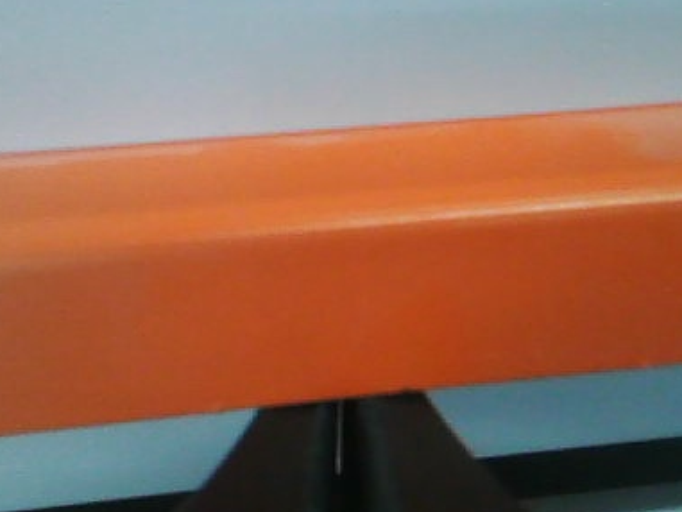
Find the distance between the surface at [423, 444] and the camera. 88 millimeters.
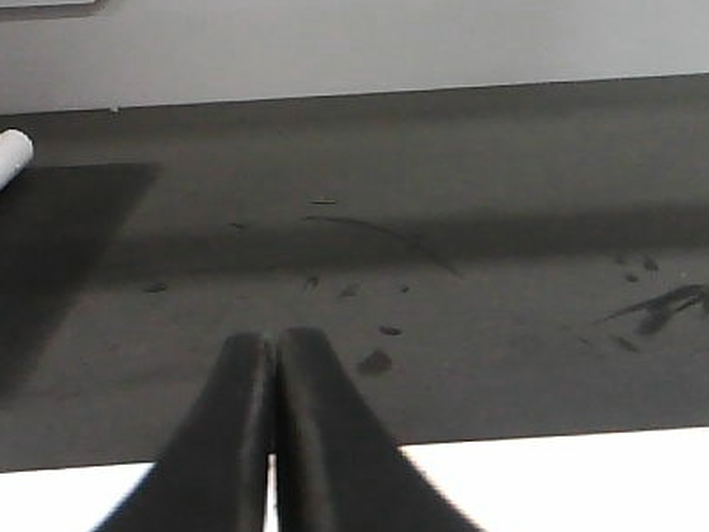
Find the distance between the surface at [61, 151] and the camera. 852 millimeters.
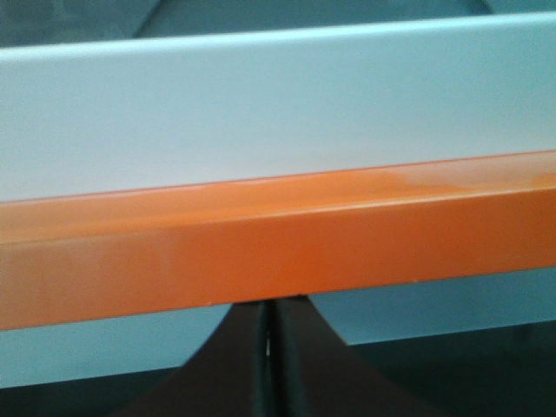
Find the distance between the surface at [385, 42] and the camera. 116 millimeters.
